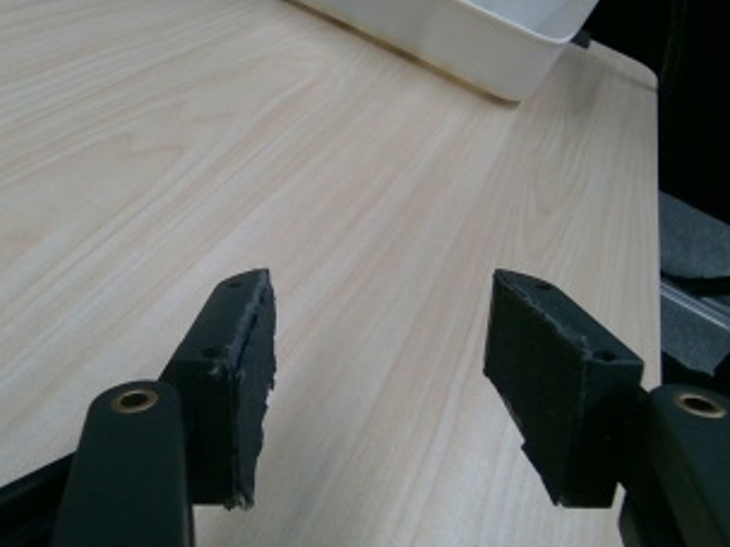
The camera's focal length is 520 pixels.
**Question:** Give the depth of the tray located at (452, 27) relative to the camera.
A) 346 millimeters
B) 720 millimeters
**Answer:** A

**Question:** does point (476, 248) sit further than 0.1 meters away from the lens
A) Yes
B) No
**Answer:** A

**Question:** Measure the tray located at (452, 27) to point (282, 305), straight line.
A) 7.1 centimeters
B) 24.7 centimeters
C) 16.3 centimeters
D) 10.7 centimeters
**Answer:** B

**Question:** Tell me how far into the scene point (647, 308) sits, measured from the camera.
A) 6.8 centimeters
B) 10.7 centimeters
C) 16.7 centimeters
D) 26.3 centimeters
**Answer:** D

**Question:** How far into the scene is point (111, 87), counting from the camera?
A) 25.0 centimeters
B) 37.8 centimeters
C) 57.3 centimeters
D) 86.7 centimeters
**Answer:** A

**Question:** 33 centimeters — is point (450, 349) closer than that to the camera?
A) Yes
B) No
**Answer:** A

